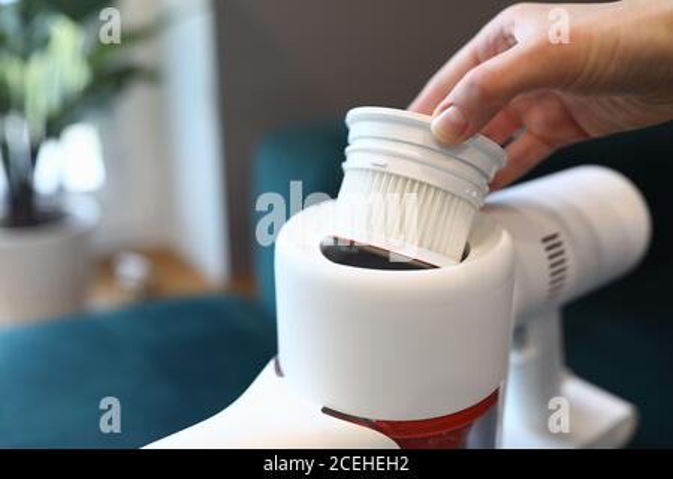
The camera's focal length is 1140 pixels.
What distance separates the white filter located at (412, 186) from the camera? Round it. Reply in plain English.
Estimated at 50 cm.
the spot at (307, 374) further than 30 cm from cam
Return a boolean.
True
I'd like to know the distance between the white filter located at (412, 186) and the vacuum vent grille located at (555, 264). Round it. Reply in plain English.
They're about 15 cm apart.
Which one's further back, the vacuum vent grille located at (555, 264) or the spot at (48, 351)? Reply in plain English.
That would be the spot at (48, 351).
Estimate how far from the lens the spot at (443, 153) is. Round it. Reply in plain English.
The spot at (443, 153) sits about 50 cm away.
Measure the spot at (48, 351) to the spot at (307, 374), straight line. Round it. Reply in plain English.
My estimate is 32 cm.
